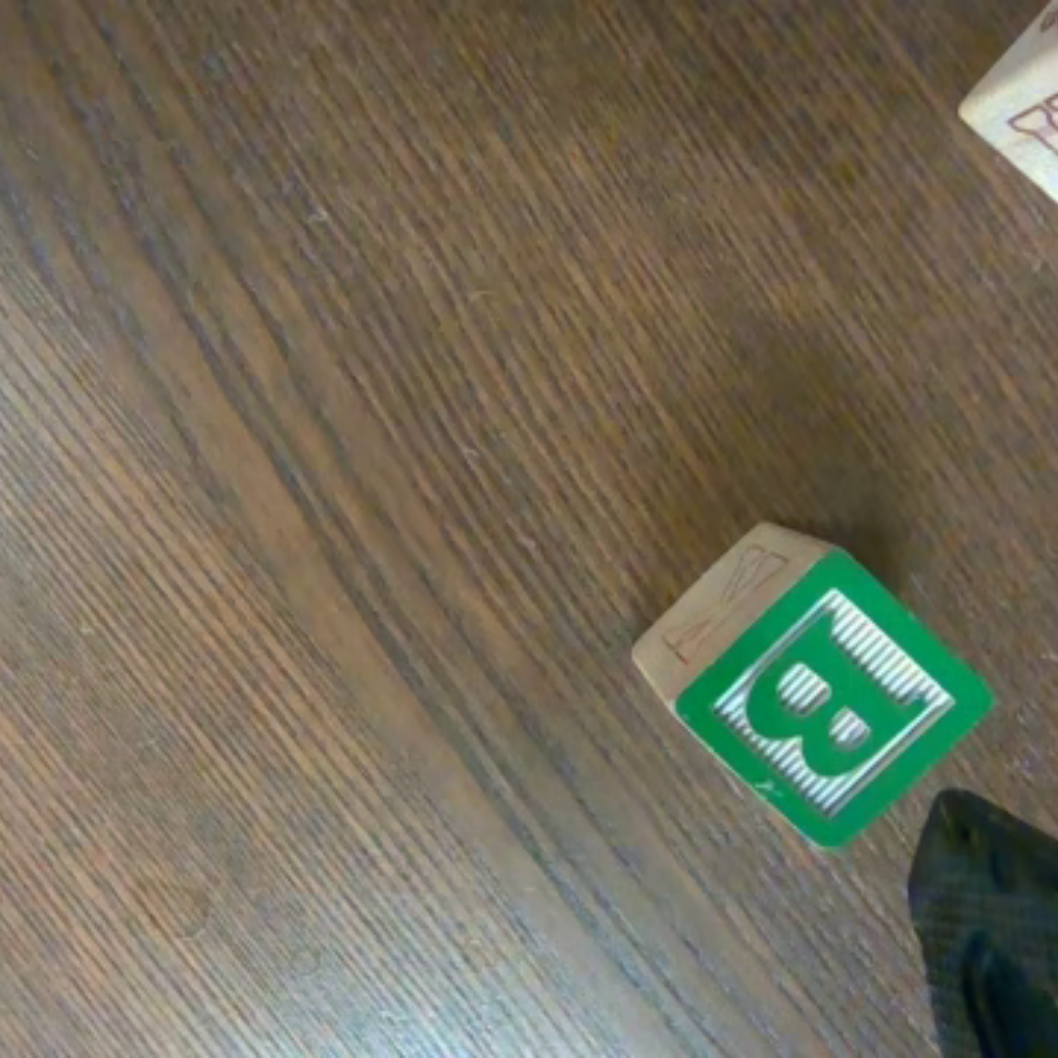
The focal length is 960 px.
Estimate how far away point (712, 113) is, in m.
0.172
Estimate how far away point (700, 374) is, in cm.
17.9
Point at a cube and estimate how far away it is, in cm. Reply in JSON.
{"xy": [797, 671], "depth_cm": 15.7}
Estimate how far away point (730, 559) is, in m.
0.183
